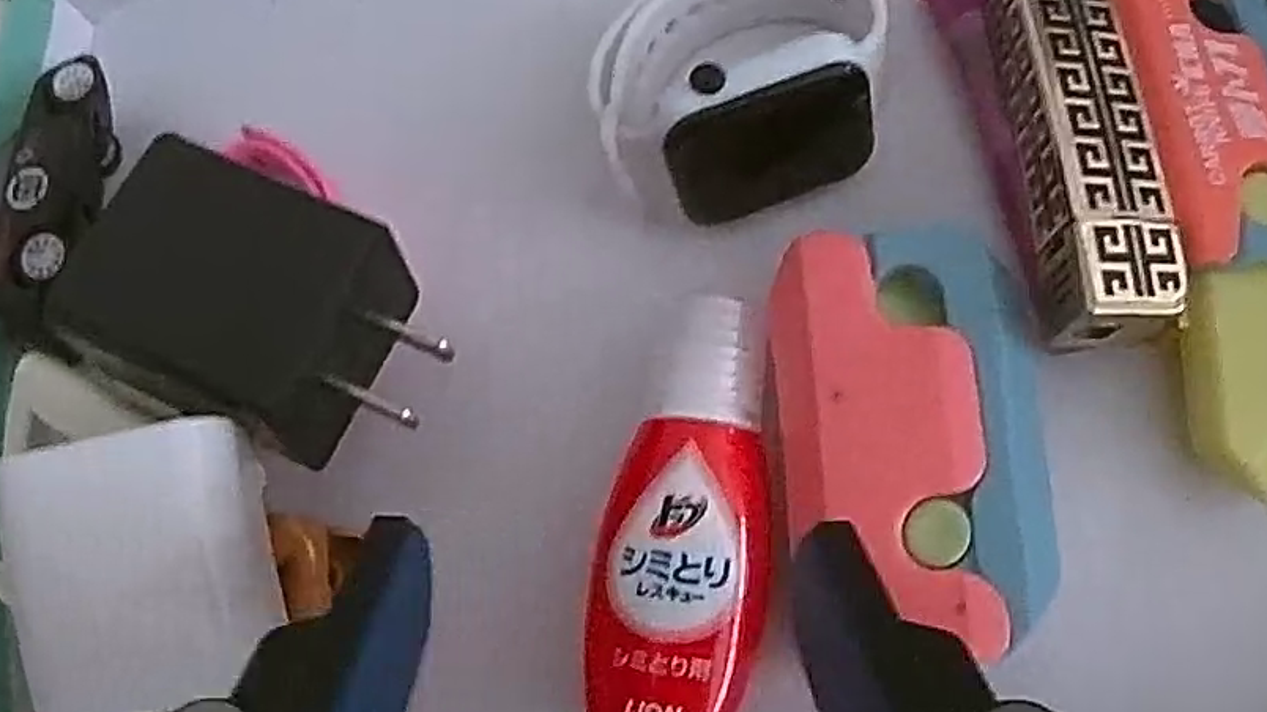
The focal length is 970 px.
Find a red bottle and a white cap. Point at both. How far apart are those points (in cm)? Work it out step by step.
Red bottle: pixel (684, 552), depth ≈ 14.2 cm
White cap: pixel (711, 367), depth ≈ 15.3 cm
Difference across the image ≈ 2.8 cm
Depth difference = 15.3 - 14.2 = 1.1 cm
Straight-line distance = √(difference across the image² + depth difference²) = √(2.8² + 1.1²) = 3.0 cm
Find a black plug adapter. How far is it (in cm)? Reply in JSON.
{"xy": [221, 289], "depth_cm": 14.7}
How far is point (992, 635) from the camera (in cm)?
12.8
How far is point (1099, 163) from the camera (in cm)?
14.0
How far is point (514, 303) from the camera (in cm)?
18.6
